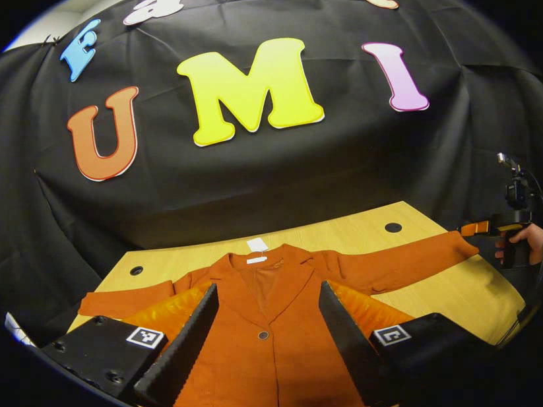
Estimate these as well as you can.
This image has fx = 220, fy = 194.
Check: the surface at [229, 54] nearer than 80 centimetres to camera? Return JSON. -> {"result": true}
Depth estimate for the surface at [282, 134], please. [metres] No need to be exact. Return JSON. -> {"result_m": 0.48}
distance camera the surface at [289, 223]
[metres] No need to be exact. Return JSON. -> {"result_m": 0.62}
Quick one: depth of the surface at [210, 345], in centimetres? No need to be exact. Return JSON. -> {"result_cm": 29}
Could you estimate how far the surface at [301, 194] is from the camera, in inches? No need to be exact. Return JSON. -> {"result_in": 22}
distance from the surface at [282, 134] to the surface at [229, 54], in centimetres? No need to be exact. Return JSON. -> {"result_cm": 27}
